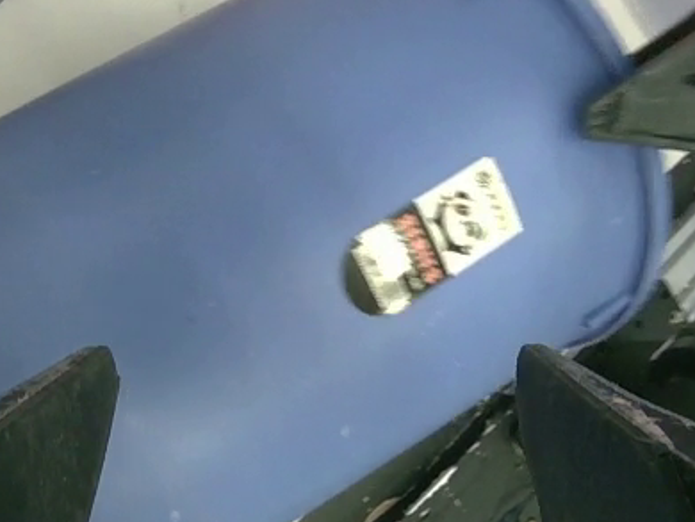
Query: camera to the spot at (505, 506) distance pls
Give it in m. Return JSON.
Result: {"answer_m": 0.497}
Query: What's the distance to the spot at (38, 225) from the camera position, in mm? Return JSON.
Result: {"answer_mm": 205}
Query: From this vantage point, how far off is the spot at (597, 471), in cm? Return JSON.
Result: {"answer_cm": 10.6}
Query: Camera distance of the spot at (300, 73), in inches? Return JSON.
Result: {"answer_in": 9.1}
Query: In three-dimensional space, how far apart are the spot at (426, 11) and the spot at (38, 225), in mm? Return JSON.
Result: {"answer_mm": 150}
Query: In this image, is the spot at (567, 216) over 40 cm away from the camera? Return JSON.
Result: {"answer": false}
